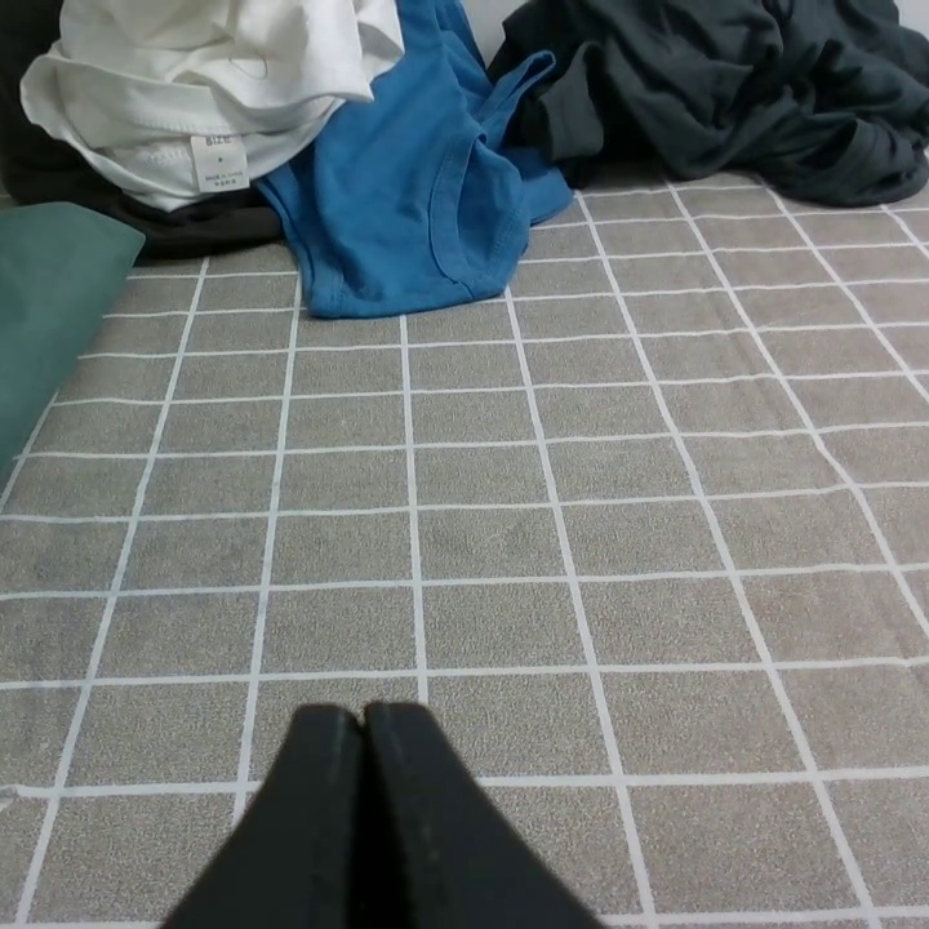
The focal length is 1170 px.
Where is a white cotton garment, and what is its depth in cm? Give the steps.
Pixel: (164, 72)
Endpoints: (23, 105), (339, 105)
Apparent span = 339 - 23 = 316 px
Actual span ≈ 16.5 cm
Depth = focal length * actual span / apparent span = 1170 * 16.5 / 316 = 61.1 cm
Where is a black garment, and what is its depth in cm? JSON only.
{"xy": [795, 92], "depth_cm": 65.4}
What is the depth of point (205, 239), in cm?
59.0
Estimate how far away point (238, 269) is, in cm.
58.1
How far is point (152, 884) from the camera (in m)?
0.288
